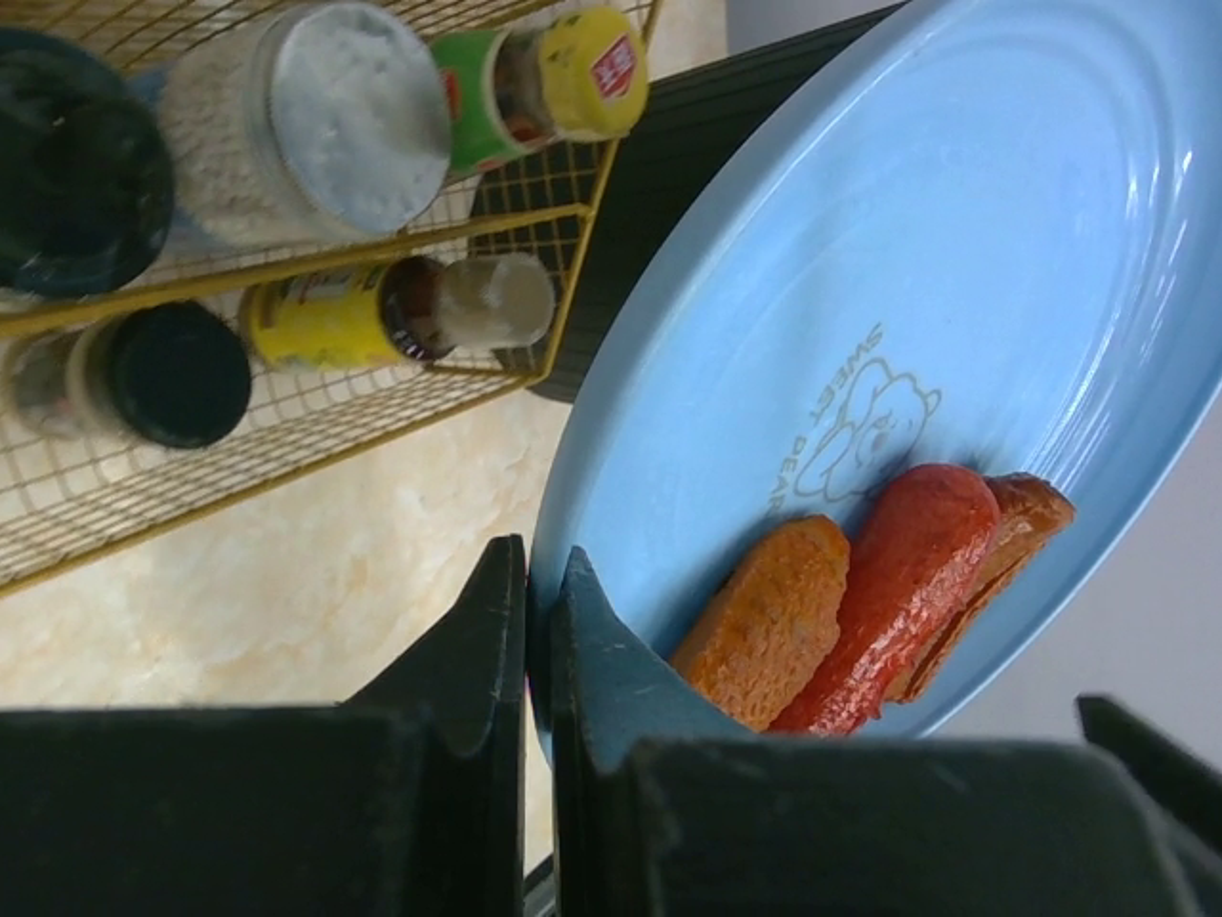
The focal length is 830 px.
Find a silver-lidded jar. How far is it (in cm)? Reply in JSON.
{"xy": [300, 106], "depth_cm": 19.5}
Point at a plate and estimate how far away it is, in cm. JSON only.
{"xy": [959, 277], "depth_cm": 16.6}
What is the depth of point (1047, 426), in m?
0.217
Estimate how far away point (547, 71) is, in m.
0.214
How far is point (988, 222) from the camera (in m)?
0.160
